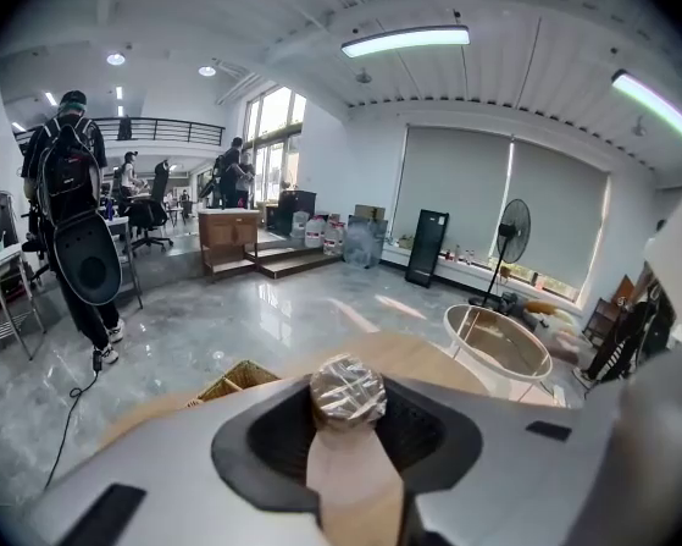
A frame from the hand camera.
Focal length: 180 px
Q: Pick the nearer of the surface at 232,252 and the surface at 264,167.
A: the surface at 232,252
B: the surface at 264,167
A: A
Q: Pick the nearer of the surface at 392,210 and the surface at 312,172.
A: the surface at 392,210
B: the surface at 312,172
A: A
Q: Pick the nearer of the surface at 243,270 and the surface at 287,320.
A: the surface at 243,270
B: the surface at 287,320
A: B
Q: How far does the camera sit from the surface at 201,305?
A: 4.6 feet
B: 10.1 feet
A: A
Q: In three-dimensional space, how far apart are the surface at 287,320 and the surface at 392,210?
A: 5.6 feet
B: 8.8 feet
A: B
